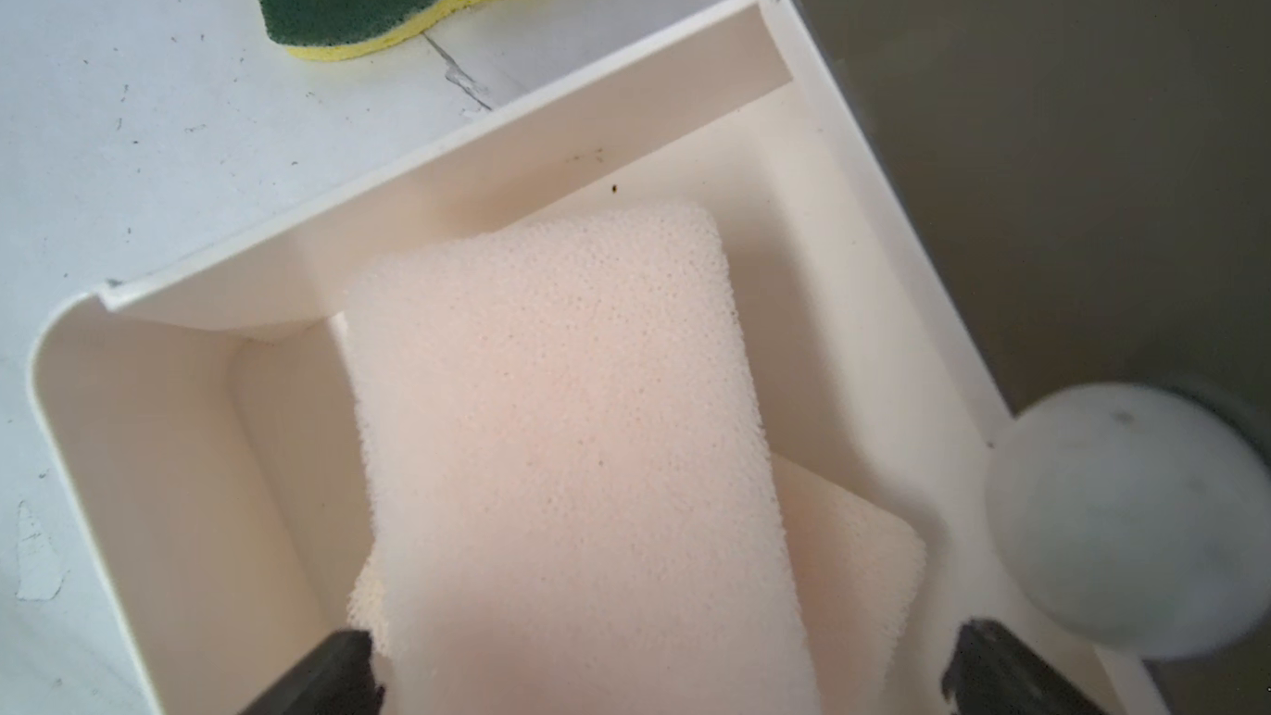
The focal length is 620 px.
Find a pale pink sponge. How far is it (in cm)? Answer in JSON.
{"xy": [606, 685], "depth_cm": 10.6}
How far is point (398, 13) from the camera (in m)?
0.236
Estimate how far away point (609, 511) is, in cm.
11.1
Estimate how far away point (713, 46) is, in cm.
13.8
